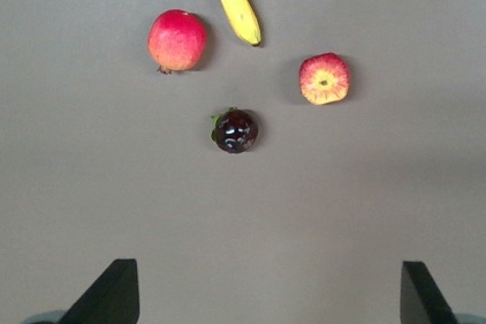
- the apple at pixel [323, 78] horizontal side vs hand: Right
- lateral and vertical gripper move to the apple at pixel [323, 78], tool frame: 1.6 in to the right, 2.9 in up
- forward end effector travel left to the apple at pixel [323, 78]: 16.1 in
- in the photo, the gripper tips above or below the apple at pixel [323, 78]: Below
